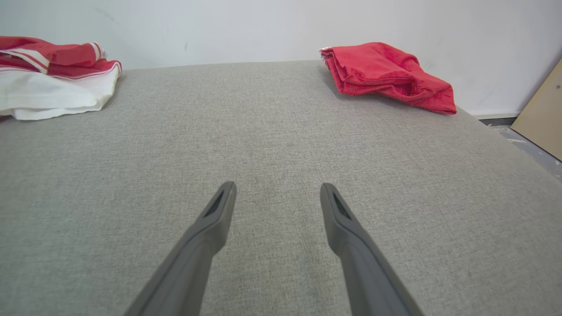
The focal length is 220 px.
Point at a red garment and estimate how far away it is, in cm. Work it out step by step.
Pixel: (373, 68)
Endpoints: (325, 60), (451, 86)
Size in the image = √((451 - 325)² + (86 - 60)²) = 129 px
Actual size ≈ 16.1 cm
Depth = focal length × actual size / size in the image = 220 × 16.1 / 129 = 27.5 cm
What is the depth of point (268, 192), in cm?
16.9
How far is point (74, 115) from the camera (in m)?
0.234
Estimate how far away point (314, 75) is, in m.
0.337
